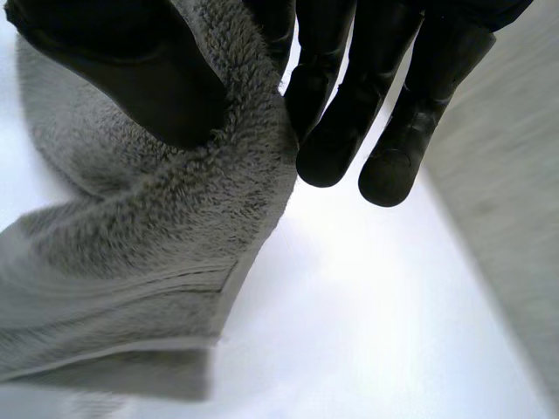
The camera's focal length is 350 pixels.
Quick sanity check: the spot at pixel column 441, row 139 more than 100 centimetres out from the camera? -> No
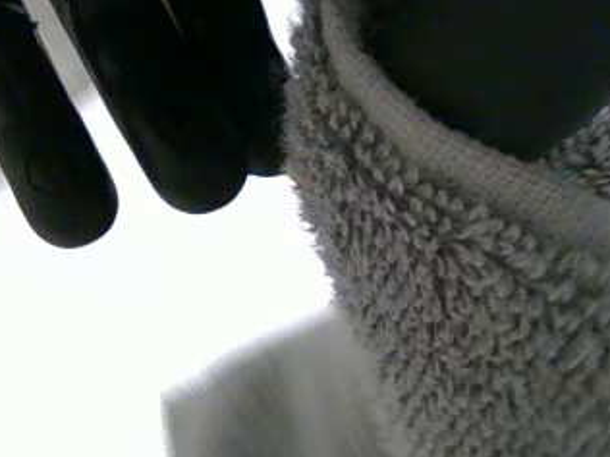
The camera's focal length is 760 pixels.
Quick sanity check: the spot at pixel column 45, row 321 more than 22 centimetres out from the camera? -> Yes
